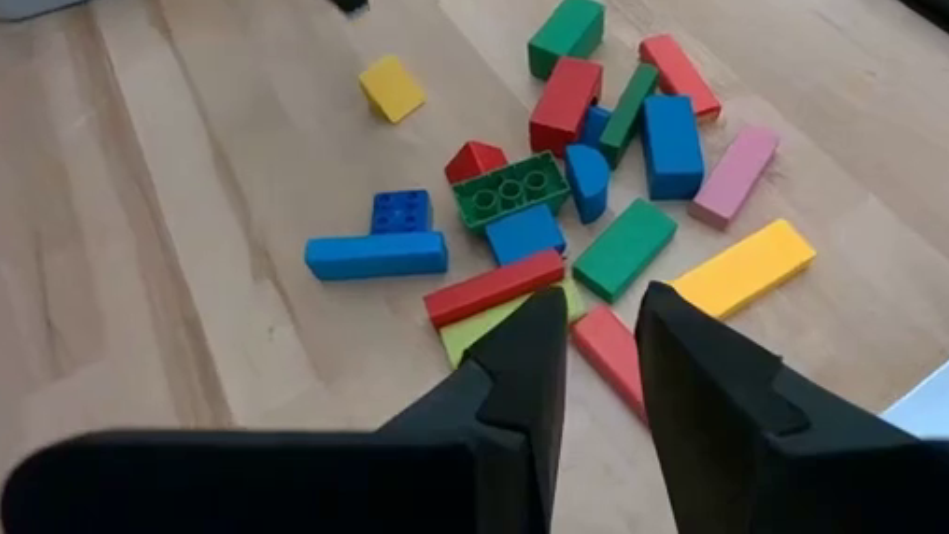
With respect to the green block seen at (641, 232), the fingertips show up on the left side of the frame.
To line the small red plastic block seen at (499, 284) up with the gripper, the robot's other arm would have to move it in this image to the right.
